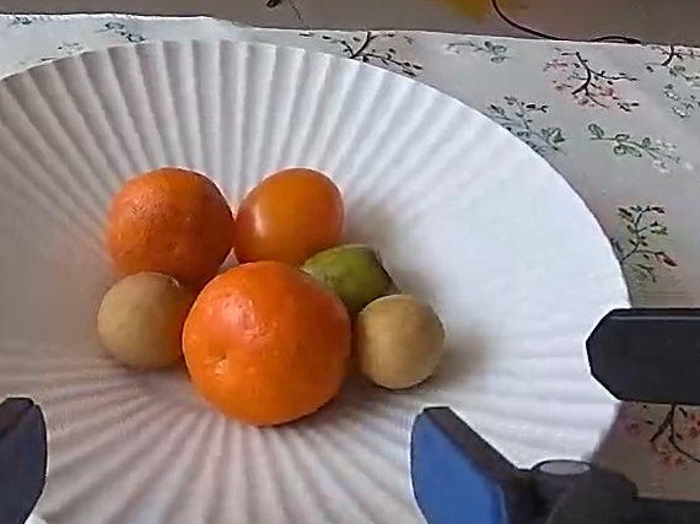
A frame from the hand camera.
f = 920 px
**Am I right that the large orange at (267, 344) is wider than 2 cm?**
yes

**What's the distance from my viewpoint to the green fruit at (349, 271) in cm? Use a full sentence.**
The green fruit at (349, 271) has a depth from the camera of 24.9 cm.

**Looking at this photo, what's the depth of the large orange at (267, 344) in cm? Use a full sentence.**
From the lens, the large orange at (267, 344) is about 21.9 cm away.

